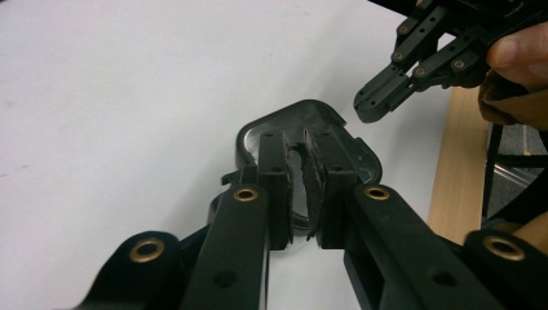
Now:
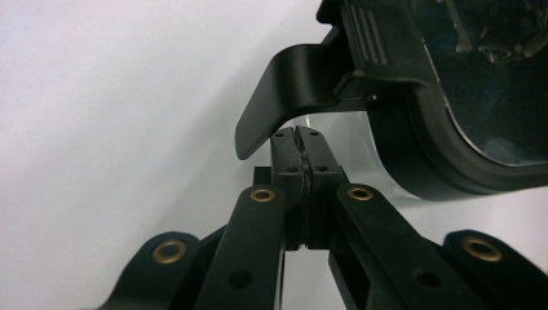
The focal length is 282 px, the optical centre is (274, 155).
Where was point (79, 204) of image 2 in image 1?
[88, 265]
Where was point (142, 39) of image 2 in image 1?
[132, 159]
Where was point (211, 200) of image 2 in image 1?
hidden
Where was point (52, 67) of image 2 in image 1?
[77, 182]
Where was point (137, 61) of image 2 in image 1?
[128, 173]
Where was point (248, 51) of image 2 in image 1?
[199, 159]
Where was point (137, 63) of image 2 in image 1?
[128, 175]
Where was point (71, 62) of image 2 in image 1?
[89, 178]
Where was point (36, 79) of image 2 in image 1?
[68, 190]
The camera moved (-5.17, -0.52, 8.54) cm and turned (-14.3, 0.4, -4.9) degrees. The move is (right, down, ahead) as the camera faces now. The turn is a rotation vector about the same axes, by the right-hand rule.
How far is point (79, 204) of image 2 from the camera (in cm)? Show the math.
Match in image 1: (88, 265)
Lens distortion: small
With the camera's turn undone = (88, 265) rotated by (14.3, -0.4, 4.9) degrees = (90, 175)
Shift in y = 175 - 204 = -29 px
Pixels from centre = 175 - 155 = 20 px
Depth = (focal length × move down - pixels from centre × move ahead) / shift = (282 × (-0.52) - 20 × 8.54) / (-29) = (-146.64 - 170.8) / (-29) = -317.44 / (-29) = 10.9 cm
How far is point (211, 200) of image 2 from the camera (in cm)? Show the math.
Match in image 1: hidden, so can't triangulate
Depth by eye ≈ 13.0 cm
